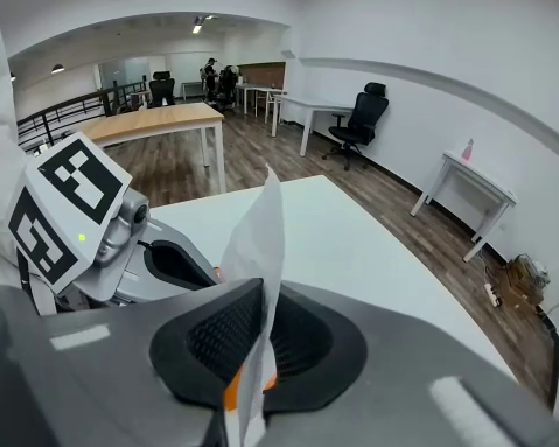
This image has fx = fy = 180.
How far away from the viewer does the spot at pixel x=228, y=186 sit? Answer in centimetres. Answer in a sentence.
Looking through the camera, the spot at pixel x=228, y=186 is about 161.1 centimetres away.
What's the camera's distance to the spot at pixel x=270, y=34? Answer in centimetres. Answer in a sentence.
From the viewpoint of this photo, the spot at pixel x=270, y=34 is 252.1 centimetres away.
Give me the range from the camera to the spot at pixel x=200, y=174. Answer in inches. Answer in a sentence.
Seen from the camera, the spot at pixel x=200, y=174 lies at a depth of 65.5 inches.
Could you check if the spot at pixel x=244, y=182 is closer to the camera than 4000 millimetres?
Yes
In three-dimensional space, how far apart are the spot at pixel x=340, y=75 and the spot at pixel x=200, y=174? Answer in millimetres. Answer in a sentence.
Measured in 3D, the distance from the spot at pixel x=340, y=75 to the spot at pixel x=200, y=174 is 2404 millimetres.
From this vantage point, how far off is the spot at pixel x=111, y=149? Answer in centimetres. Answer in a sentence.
The z-distance from the camera to the spot at pixel x=111, y=149 is 193.0 centimetres.
